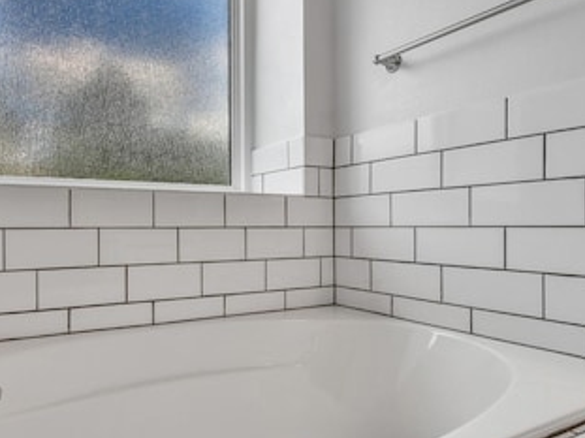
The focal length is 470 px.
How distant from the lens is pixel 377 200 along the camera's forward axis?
148cm

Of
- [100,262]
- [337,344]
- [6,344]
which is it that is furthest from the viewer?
[337,344]

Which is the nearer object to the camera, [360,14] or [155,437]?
[155,437]

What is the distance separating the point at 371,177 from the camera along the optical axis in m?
1.49

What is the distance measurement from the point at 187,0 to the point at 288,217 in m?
0.81

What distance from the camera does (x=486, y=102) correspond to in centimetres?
123

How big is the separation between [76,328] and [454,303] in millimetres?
943

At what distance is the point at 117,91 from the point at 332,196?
764mm

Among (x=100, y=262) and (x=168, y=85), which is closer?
(x=100, y=262)

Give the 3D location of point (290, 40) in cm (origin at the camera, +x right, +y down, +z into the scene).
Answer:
(-3, -58, 158)

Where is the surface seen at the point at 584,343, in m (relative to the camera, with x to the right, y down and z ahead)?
(0.55, 0.25, 1.08)

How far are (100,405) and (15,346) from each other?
0.76 ft

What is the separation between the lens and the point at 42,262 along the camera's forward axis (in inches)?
40.5

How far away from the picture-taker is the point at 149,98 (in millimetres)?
1456

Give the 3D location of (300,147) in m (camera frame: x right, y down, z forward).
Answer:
(0.00, -0.22, 1.54)

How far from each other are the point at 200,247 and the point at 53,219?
0.41 m

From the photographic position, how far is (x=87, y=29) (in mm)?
1333

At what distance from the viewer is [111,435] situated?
39.6 inches

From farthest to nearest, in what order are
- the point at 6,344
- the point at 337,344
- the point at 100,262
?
the point at 337,344, the point at 100,262, the point at 6,344

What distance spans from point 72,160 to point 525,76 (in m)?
1.14

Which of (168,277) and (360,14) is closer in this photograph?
(168,277)

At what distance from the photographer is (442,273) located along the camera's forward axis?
1.31 meters

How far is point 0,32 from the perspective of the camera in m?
1.18
